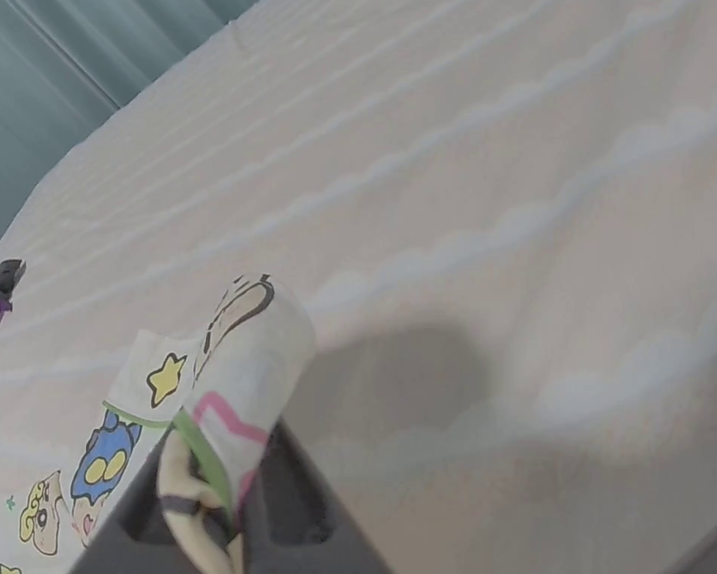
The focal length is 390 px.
* **which nearer pixel (34, 91) or pixel (488, 16):** pixel (488, 16)
* **depth reading for pixel (203, 105) (meters):** 0.494
* **d(pixel (573, 181), pixel (34, 91)) (meters):** 1.809
* **pixel (41, 10) distance from viewpoint (meters):** 0.832
* **pixel (376, 270) distance to camera (meters):** 0.187
* **pixel (488, 16) → pixel (376, 270) length (meters):** 0.215
